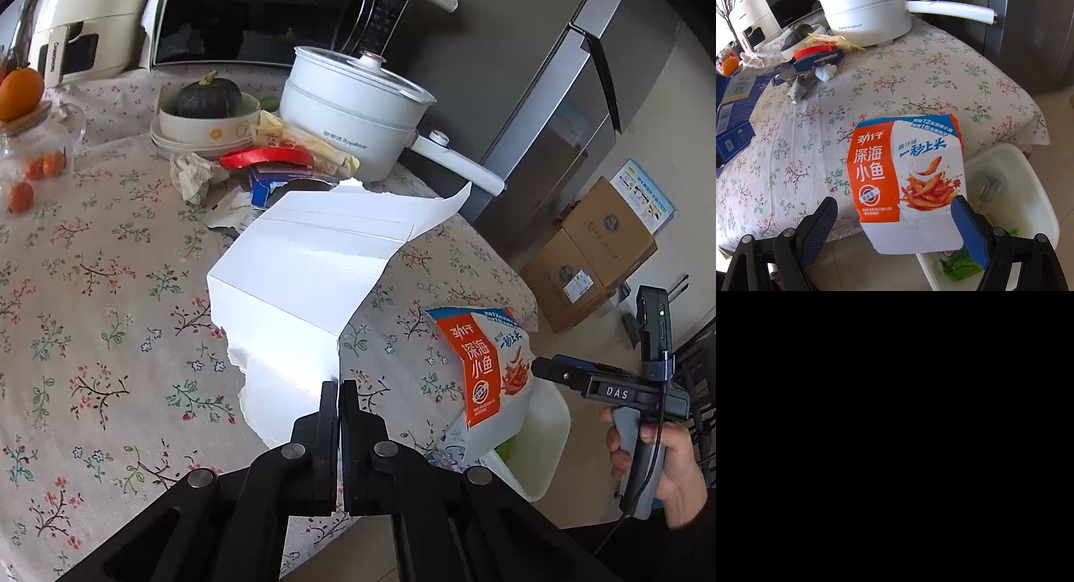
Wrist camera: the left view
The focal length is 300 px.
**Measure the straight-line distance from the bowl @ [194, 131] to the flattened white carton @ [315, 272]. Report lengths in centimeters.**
About 31.1 cm

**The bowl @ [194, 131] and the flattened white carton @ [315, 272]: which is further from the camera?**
The bowl

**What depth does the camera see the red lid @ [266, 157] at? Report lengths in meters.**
About 0.286 m

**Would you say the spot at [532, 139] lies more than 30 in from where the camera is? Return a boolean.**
False

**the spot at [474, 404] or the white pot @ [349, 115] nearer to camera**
The spot at [474, 404]

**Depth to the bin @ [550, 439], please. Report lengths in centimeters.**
About 40.2 cm

